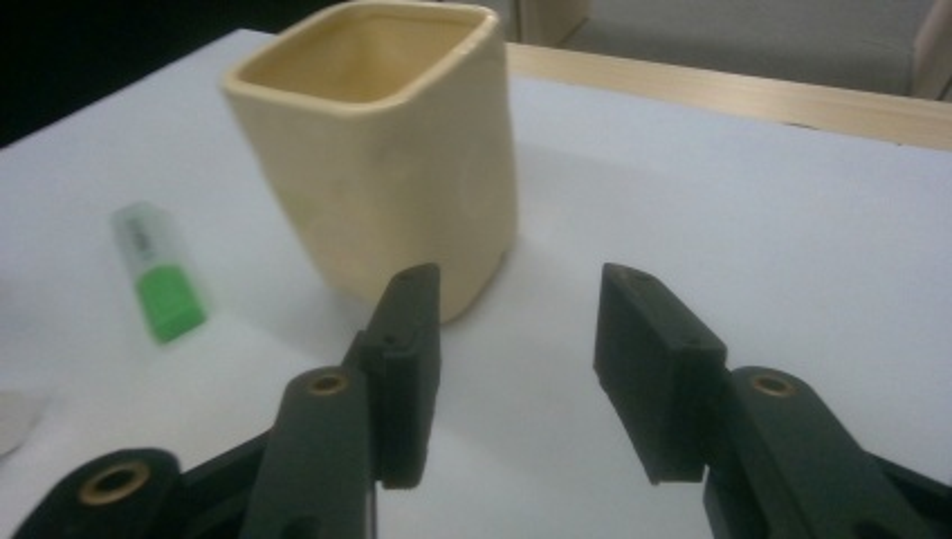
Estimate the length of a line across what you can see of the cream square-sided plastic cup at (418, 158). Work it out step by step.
Actual size ≈ 9.8 cm
Edge pixels: (264, 172), (513, 151)
Size in the image = √((513 − 264)² + (172 − 151)²) = 250 px
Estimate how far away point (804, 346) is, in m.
0.196
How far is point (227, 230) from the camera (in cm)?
29.2
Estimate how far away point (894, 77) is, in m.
1.535
